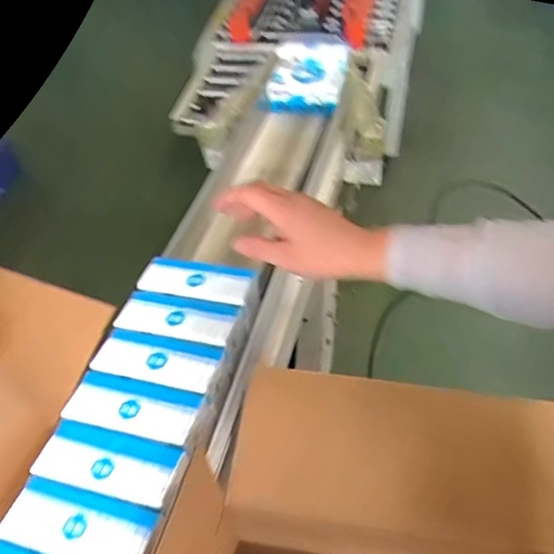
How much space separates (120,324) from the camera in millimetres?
626

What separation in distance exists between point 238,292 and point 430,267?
10.33 inches

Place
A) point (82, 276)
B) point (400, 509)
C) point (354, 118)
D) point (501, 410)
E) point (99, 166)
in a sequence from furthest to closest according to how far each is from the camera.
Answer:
point (82, 276) > point (99, 166) > point (354, 118) > point (501, 410) > point (400, 509)

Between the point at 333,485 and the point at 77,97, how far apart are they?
5.846 ft

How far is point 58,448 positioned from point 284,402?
0.229m

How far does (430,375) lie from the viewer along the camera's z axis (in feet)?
5.760

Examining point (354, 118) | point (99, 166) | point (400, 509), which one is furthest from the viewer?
point (99, 166)

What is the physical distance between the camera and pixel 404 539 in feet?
1.715

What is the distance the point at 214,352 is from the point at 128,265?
72.51 inches

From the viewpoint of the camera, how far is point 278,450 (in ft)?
1.774

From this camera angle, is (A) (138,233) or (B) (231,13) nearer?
(B) (231,13)

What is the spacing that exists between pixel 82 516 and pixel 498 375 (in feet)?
4.885

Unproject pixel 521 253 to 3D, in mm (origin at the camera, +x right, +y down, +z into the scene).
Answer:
(178, -17, 391)

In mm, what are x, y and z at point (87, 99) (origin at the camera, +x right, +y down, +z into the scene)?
(-670, -629, 1899)

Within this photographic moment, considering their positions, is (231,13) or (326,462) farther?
(231,13)

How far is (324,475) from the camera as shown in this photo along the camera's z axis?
0.535 meters

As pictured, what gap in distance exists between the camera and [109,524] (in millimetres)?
480

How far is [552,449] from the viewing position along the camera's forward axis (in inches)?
21.54

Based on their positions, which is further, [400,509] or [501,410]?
[501,410]

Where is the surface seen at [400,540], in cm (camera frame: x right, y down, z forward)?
(12.2, 26.1, 53.0)

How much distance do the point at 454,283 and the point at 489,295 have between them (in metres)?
0.029

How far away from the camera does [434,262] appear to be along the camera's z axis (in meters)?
0.435

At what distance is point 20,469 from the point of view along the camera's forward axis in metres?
0.543
